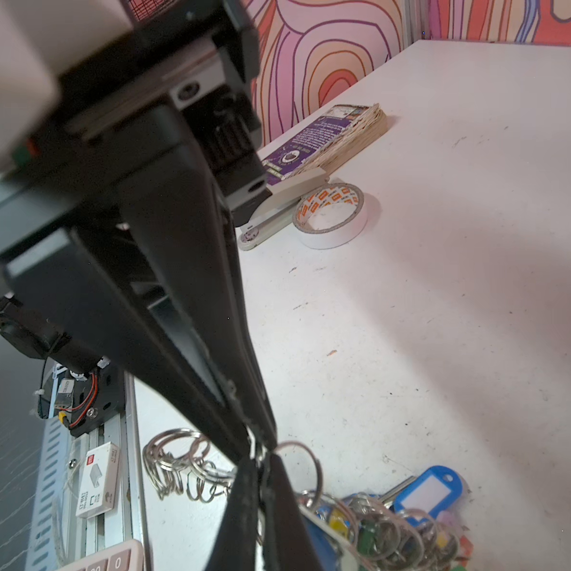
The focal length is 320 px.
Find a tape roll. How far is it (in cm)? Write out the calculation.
Position in the image: (329, 218)
Edge pixels: (296, 230), (364, 203)
Apparent size = √((364 - 296)² + (230 - 203)²) = 73 px
Real size ≈ 8.6 cm
Distance = focal length × real size / apparent size = 320 × 8.6 / 73 = 37.7 cm
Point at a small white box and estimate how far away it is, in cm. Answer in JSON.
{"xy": [101, 465], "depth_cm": 32.1}
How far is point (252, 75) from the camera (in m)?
0.086
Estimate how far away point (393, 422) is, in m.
0.250
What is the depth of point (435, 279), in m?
0.308
